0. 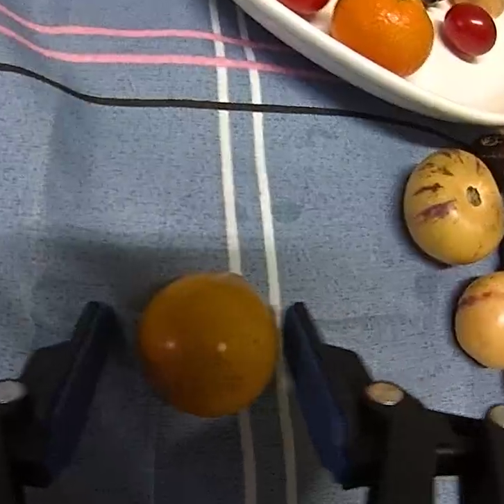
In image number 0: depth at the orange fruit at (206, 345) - 97 mm
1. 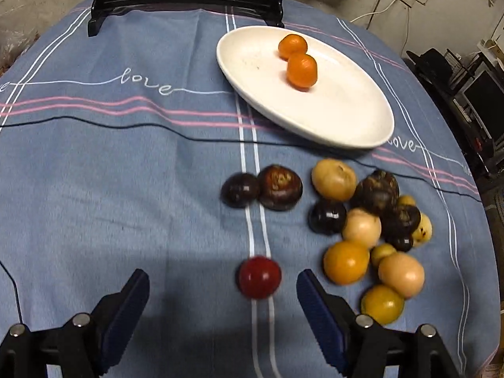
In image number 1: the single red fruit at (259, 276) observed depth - 159 mm
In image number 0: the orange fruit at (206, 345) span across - 37 mm
